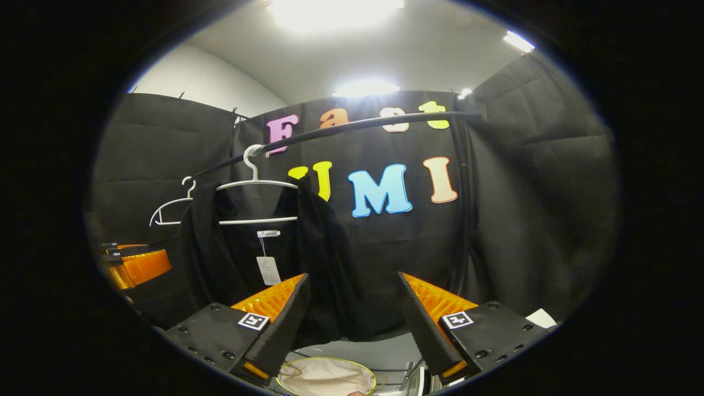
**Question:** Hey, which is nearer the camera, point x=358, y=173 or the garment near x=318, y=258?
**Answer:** the garment near x=318, y=258

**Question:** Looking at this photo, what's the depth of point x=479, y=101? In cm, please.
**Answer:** approximately 71.9 cm

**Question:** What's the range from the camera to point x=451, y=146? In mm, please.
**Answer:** approximately 903 mm

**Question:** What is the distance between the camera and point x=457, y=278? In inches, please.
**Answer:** approximately 33.4 in

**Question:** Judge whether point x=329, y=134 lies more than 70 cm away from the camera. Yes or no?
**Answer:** no

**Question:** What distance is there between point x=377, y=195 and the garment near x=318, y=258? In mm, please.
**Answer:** approximately 646 mm

